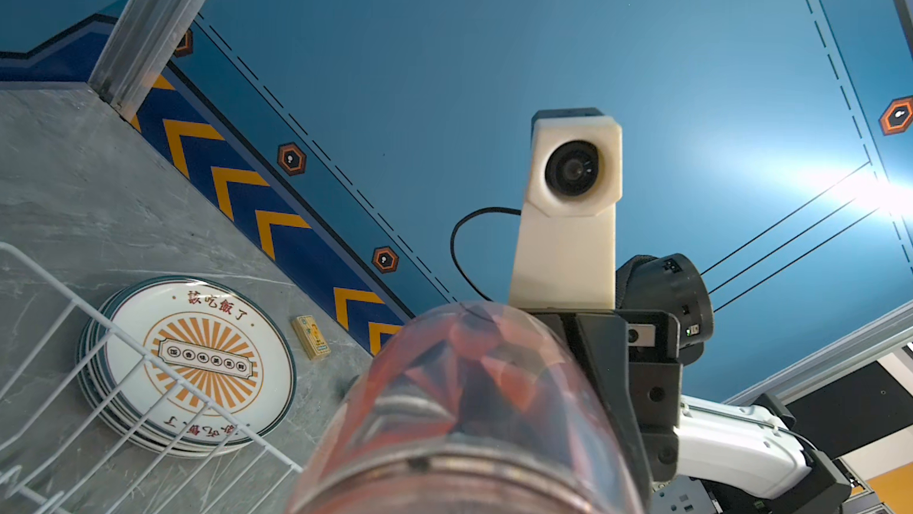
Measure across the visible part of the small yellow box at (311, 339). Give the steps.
Real size ≈ 6.4 cm
Edge pixels: (300, 316), (321, 357)
Size in the image = √((321 − 300)² + (357 − 316)²) = 46 px
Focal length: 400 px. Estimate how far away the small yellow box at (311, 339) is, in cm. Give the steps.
Depth = focal length × real size ÷ size in the image = 400 × 6.4 ÷ 46 = 55.7 cm
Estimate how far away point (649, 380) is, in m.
0.183
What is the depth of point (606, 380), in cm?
13.4
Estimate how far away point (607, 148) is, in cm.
15.5
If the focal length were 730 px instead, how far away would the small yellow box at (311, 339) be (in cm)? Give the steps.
Depth = focal length × real size ÷ size in the image = 730 × 6.4 ÷ 46 = 101.6 cm
